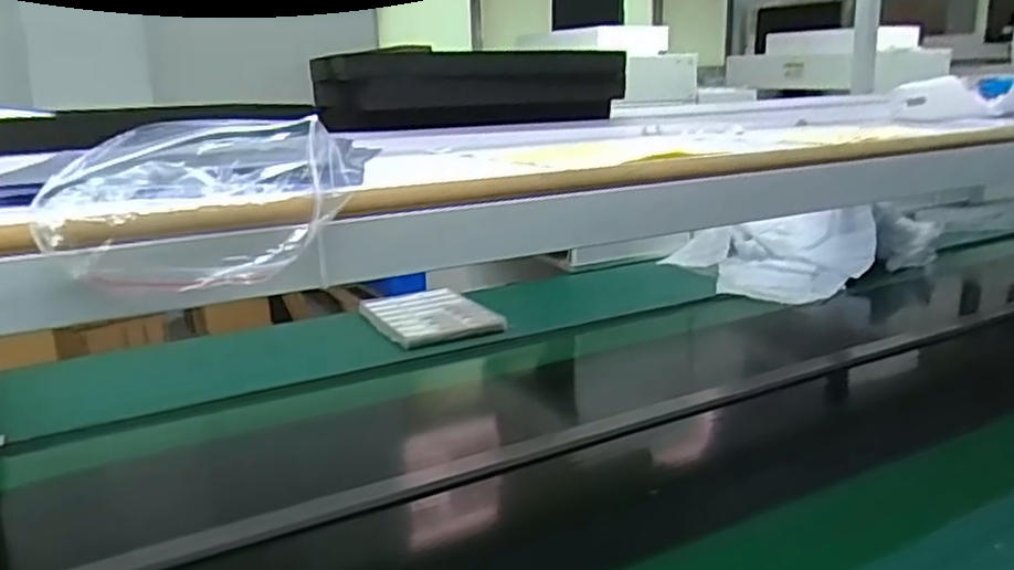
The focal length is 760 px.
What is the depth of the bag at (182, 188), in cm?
42.7
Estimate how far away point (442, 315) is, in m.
1.724
